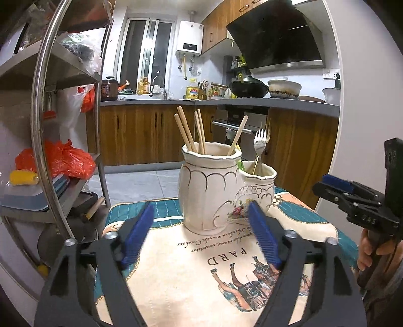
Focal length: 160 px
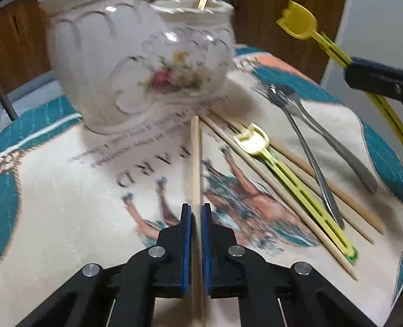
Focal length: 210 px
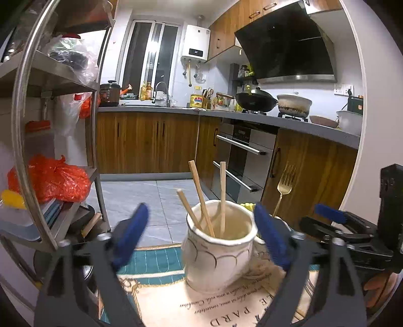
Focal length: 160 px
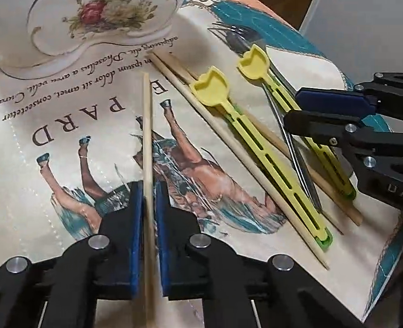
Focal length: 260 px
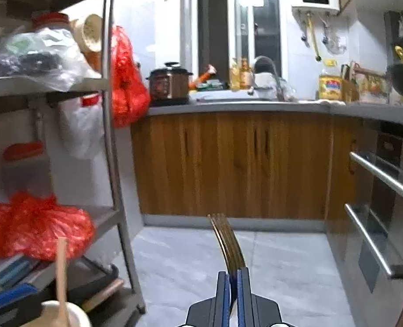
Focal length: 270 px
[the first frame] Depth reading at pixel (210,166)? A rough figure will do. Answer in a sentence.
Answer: The estimated depth of pixel (210,166) from the camera is 19 cm.
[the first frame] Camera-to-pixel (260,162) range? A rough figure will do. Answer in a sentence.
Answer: The depth of pixel (260,162) is 28 cm.
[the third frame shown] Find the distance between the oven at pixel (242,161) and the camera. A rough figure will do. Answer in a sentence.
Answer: The camera depth at the oven at pixel (242,161) is 93 cm.
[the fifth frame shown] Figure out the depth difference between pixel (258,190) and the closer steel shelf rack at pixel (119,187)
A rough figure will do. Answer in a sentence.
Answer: With the steel shelf rack at pixel (119,187) set to zero depth, pixel (258,190) sits at 66 cm.
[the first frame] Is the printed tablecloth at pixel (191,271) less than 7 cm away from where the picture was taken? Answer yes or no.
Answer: no
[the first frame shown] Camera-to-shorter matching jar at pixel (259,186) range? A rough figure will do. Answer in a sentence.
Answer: Looking through the camera, the shorter matching jar at pixel (259,186) is about 23 cm away.
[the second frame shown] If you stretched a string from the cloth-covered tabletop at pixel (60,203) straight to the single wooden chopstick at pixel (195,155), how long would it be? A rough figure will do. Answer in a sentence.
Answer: Taking depth into account, the cloth-covered tabletop at pixel (60,203) and the single wooden chopstick at pixel (195,155) are 11 cm apart.
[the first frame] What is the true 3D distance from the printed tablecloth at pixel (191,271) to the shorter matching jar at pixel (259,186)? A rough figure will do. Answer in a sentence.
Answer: Between the printed tablecloth at pixel (191,271) and the shorter matching jar at pixel (259,186), the distance is 16 cm.
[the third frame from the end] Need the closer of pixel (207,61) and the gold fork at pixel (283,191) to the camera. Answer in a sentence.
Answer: In the depth comparison of pixel (207,61) and the gold fork at pixel (283,191), the closer one is the gold fork at pixel (283,191).
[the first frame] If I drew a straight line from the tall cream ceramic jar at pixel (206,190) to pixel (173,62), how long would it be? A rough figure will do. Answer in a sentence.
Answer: Taking depth into account, the tall cream ceramic jar at pixel (206,190) and pixel (173,62) are 220 cm apart.
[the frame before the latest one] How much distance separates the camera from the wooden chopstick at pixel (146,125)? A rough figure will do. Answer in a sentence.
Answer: As far as I can tell, the wooden chopstick at pixel (146,125) is 15 cm from the camera.
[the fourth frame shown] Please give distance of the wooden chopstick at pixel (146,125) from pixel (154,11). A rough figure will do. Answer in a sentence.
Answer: The actual distance between the wooden chopstick at pixel (146,125) and pixel (154,11) is close to 9 cm.
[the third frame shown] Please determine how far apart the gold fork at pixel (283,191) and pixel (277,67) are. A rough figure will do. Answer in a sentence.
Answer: As the crow flies, the gold fork at pixel (283,191) to pixel (277,67) is 131 cm.
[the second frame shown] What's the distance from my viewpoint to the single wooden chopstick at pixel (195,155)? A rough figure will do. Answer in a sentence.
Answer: From the lens, the single wooden chopstick at pixel (195,155) is about 17 cm away.
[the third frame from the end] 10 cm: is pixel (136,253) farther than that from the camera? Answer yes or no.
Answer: yes
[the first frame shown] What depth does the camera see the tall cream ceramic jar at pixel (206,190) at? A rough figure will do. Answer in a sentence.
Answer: The camera is separated from the tall cream ceramic jar at pixel (206,190) by 19 cm.
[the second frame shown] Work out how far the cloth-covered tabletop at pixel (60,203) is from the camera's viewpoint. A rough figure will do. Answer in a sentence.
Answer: From the lens, the cloth-covered tabletop at pixel (60,203) is about 13 cm away.
